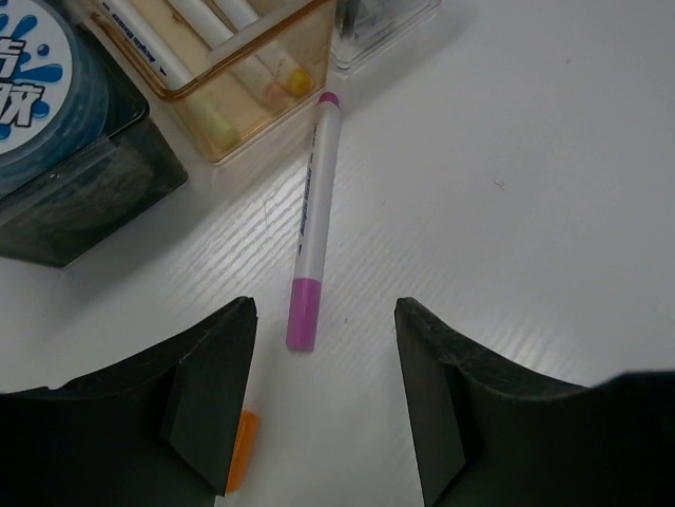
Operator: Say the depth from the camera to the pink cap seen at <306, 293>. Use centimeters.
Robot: 18
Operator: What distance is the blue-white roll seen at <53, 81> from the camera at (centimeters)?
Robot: 12
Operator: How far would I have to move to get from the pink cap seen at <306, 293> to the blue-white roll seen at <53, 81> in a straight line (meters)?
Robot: 0.12
